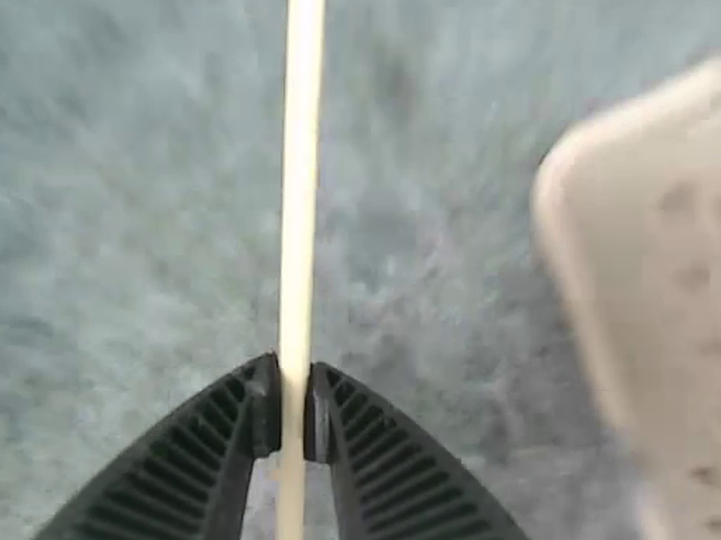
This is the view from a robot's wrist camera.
If you measured straight from the spot at (622, 20) to the spot at (384, 83) with a ruler, what would you get (m)? Answer in JSON.
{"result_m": 0.062}
Tell me which of the spot at (58, 244) and the spot at (714, 11) is more distant from the lens. Answer in JSON.
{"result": "spot at (714, 11)"}
What depth would a depth sensor at the camera report for the spot at (622, 20) (m)? Answer in JSON.
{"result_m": 0.160}
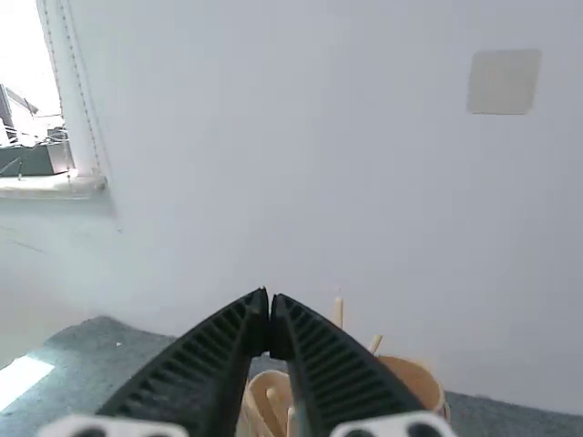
If you measured straight from the spot at (509, 358) to the spot at (40, 316) with a ruler, what would you get (m)? Answer in JSON.
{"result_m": 0.906}
Tell me which of the spot at (395, 322) and the spot at (134, 400) is more distant from the lens. Answer in JSON.
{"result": "spot at (395, 322)"}
What depth would a depth sensor at the camera report for the spot at (535, 407) (m)? Answer in JSON.
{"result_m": 0.482}
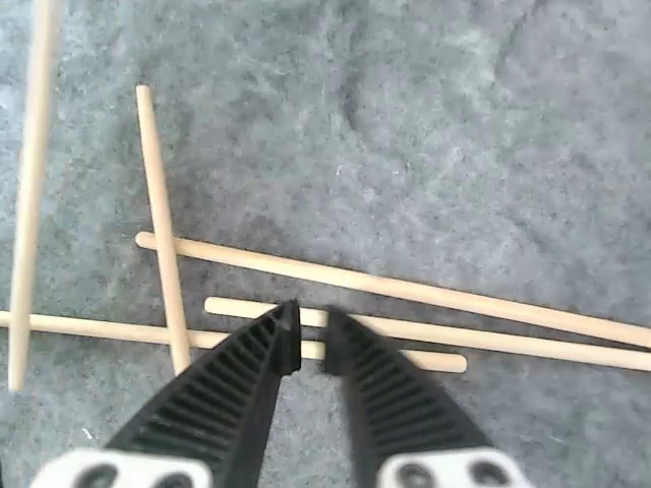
If you measured straight from the spot at (298, 115) to the spot at (584, 374) with a ruler, what would you get (m)? Answer in JSON.
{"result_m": 0.124}
Tell me which of the spot at (193, 449) and the spot at (625, 459) is more distant from the lens. Answer in JSON.
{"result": "spot at (625, 459)"}
What depth would a depth sensor at the camera report for the spot at (249, 214) (m)? Answer in JSON.
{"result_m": 0.158}
